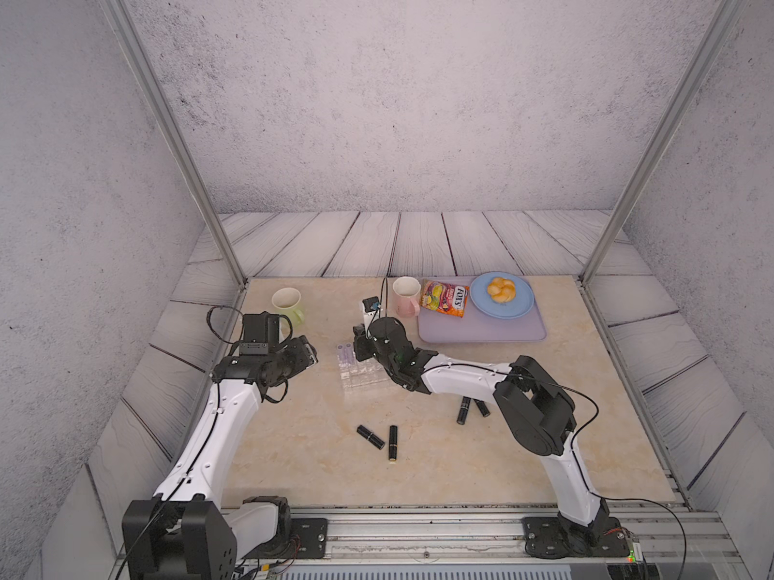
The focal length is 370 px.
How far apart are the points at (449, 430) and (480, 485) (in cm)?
13.6
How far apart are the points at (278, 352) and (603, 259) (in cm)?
104.2
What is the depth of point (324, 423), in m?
0.915
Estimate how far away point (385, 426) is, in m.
0.904
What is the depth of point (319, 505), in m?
0.807
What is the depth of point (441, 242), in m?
1.159
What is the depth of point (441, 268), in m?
1.240
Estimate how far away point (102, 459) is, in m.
0.682
